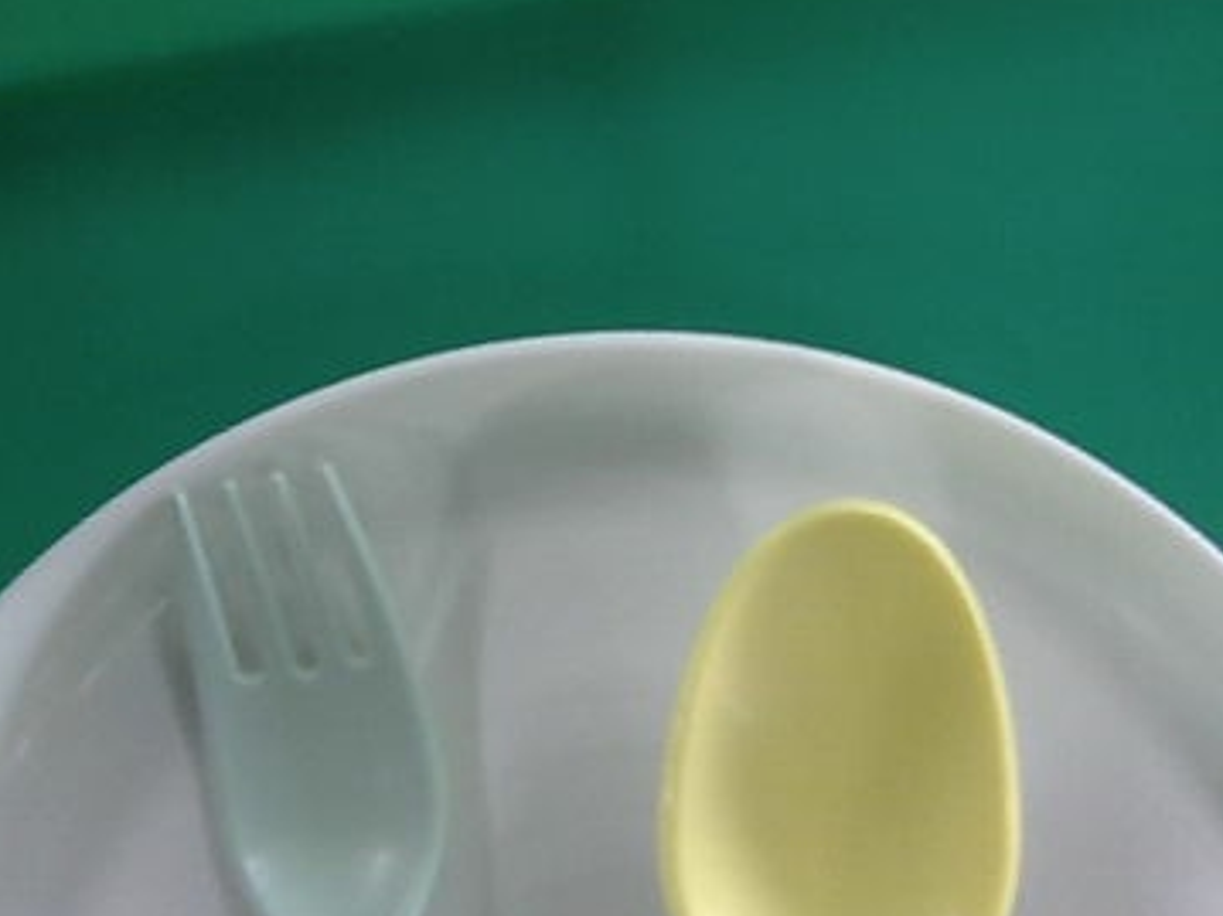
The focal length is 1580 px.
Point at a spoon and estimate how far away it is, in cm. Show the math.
Position in the image: (843, 781)
Opposite edges: (662, 837), (1016, 837)
Size in the image = 1016 - 662 = 354 px
Physical size ~ 3.3 cm
Depth = focal length * physical size / size in the image = 1580 * 3.3 / 354 = 14.7 cm
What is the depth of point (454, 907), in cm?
17.7
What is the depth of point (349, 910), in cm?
17.4
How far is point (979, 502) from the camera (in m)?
0.172
